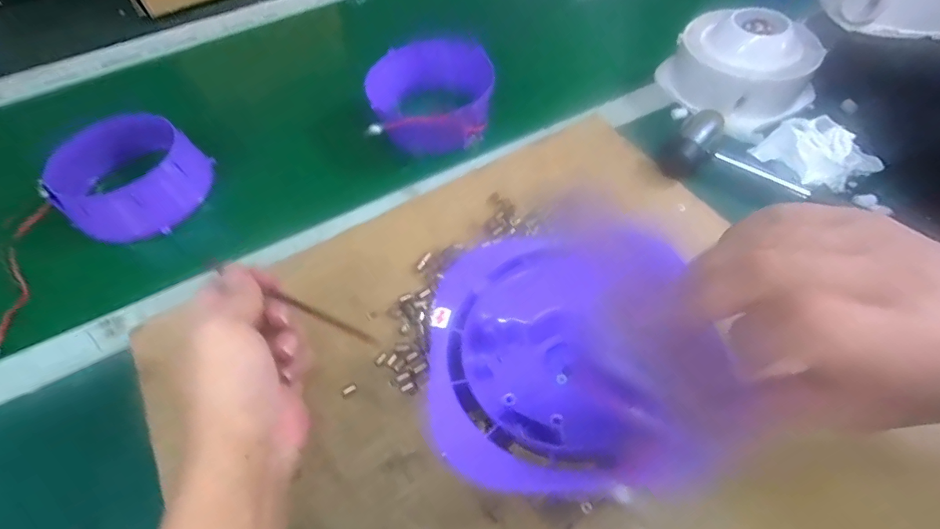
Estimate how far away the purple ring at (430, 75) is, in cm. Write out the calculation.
Endpoints: (363, 87), (494, 87)
Real size ≈ 13.8 cm
Apparent size = 494 - 363 = 131 px
Focal length ≈ 450 px
Distance = focal length * real size / apparent size = 450 * 13.8 / 131 = 47.4 cm
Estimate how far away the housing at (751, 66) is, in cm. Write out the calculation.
Endpoints: (686, 25), (807, 105)
Real size ≈ 14.9 cm
Apparent size = sqrt((807 - 686)^2 + (105 - 25)^2) = 145 px
Distance = focal length * real size / apparent size = 450 * 14.9 / 145 = 46.2 cm
